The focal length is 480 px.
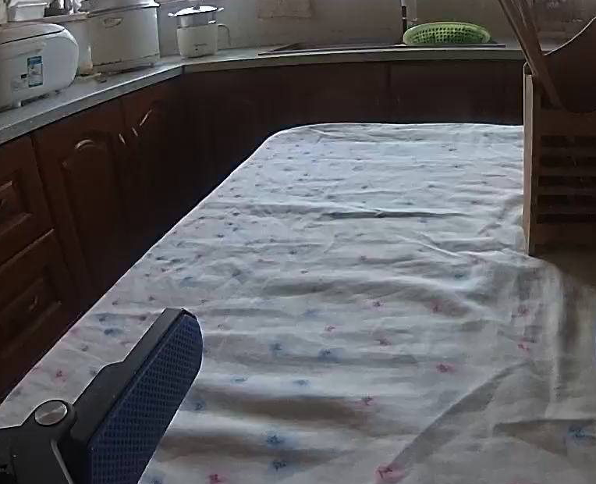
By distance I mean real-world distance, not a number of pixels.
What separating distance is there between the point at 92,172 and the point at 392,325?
1.096 m

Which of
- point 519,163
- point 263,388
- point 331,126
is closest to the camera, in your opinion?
point 263,388

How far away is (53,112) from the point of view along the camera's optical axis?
101.9 centimetres

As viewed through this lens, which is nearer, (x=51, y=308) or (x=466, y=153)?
(x=466, y=153)

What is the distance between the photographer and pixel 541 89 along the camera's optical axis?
293 millimetres

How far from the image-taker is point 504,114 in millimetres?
1327

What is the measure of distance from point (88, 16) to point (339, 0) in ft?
3.311

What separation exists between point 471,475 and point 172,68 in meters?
1.550

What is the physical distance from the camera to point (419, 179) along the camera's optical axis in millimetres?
512

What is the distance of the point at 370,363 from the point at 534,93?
213 mm

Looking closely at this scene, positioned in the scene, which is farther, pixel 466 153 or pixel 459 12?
pixel 459 12

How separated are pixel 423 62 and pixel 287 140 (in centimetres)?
81.9

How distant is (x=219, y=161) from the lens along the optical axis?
166.6 cm

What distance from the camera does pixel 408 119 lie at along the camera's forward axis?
1.419m

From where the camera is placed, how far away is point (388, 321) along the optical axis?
11.93 inches

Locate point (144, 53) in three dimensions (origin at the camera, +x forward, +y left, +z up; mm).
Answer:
(1560, 571, 637)

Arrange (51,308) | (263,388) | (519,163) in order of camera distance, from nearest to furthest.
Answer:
(263,388), (519,163), (51,308)

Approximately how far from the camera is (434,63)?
1319 mm

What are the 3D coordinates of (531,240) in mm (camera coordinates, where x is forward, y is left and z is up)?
(343, -180, -3)

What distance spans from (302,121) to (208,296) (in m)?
1.242

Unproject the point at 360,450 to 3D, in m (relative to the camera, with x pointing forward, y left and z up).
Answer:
(0.214, -0.025, -0.100)

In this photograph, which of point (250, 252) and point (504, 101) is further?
point (504, 101)

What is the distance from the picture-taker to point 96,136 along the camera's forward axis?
1.186 m
